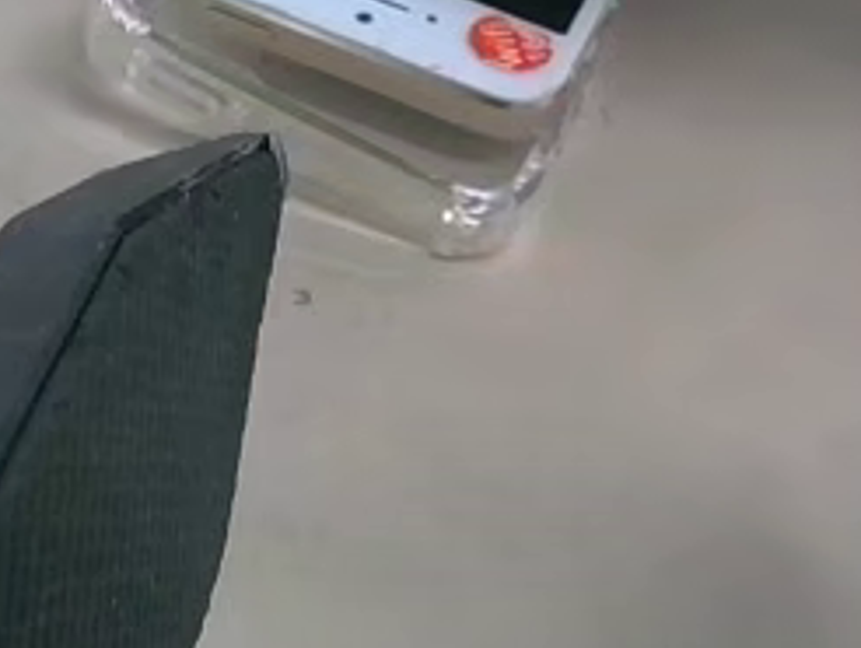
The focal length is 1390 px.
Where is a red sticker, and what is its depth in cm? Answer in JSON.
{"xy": [512, 50], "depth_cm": 17.7}
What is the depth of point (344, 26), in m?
0.173
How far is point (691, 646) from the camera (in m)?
0.132
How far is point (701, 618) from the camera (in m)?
0.135
